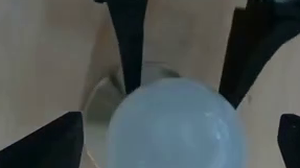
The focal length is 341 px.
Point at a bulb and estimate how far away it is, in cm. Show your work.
Pixel: (176, 148)
Endpoints: (106, 149), (245, 149)
Span in pixels = 245 − 106 = 139 px
Physical span ≈ 5.7 cm
Depth = focal length × physical span ÷ span in pixels = 341 × 5.7 ÷ 139 = 14.0 cm
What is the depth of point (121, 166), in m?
0.135
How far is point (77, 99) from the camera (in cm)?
26.1
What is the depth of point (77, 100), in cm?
26.1
